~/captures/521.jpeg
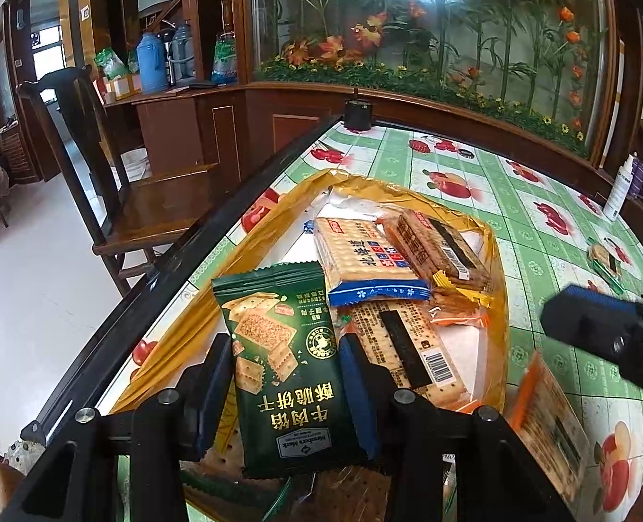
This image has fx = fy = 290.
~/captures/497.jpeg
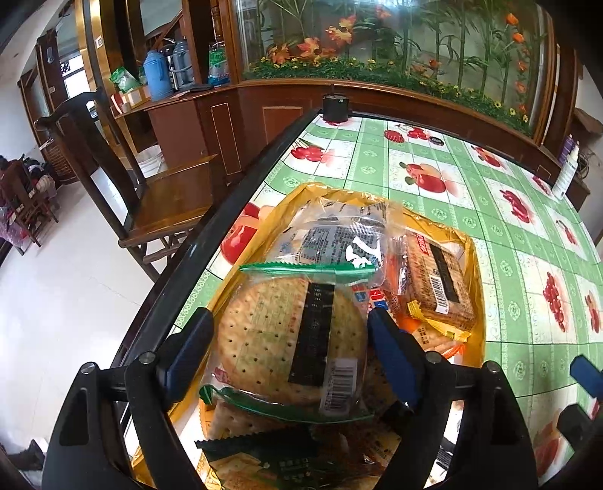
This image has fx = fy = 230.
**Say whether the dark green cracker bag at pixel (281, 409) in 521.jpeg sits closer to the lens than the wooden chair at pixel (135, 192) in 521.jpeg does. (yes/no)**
Yes.

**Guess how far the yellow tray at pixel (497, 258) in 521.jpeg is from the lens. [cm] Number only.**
21.7

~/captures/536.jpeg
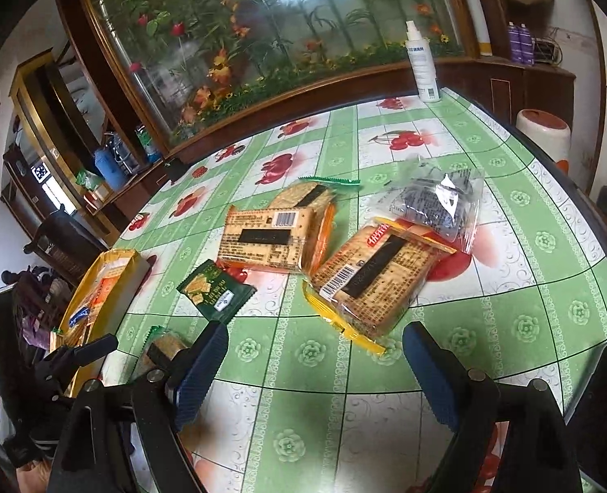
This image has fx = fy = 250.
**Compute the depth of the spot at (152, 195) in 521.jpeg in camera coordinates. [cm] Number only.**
84.2

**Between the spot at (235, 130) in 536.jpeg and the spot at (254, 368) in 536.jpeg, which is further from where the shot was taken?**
spot at (235, 130) in 536.jpeg

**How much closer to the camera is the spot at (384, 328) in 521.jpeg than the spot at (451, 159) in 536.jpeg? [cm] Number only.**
6.9

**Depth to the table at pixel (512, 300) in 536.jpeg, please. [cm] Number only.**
12.3

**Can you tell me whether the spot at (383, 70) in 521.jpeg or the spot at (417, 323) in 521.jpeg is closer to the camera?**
spot at (417, 323) in 521.jpeg

